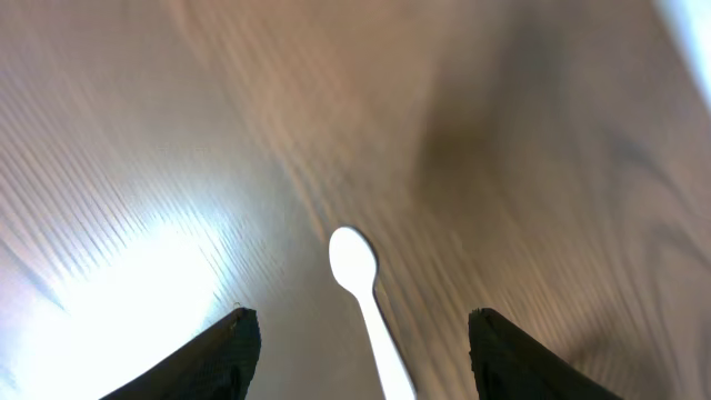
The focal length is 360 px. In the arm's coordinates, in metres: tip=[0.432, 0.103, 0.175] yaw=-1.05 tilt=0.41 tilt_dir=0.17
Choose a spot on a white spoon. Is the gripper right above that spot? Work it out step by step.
White spoon: pixel (353, 265)
Where the gripper would land: (321, 228)
Offset right in the image ≈ 0.025 m
Offset up in the image ≈ -0.029 m
Image right, in the arm's axes = (cos(yaw), sin(yaw)) = (cos(-1.05), sin(-1.05)) = (0.498, -0.867)
Image up, in the arm's axes = (-sin(yaw), cos(yaw)) = (0.867, 0.498)
Move = offset right × image right + offset up × image up = 0.025 × (0.498, -0.867) + (-0.029) × (0.867, 0.498) = (-0.013, -0.036) m
Goal = tip + move = (0.432, 0.103) + (-0.013, -0.036) = (0.419, 0.067) m
Length of the move = √((-0.013)² + (-0.036)²) = 0.038 m
Lined up (within 0.02 m)? 0.038 ≥ 0.02, so no
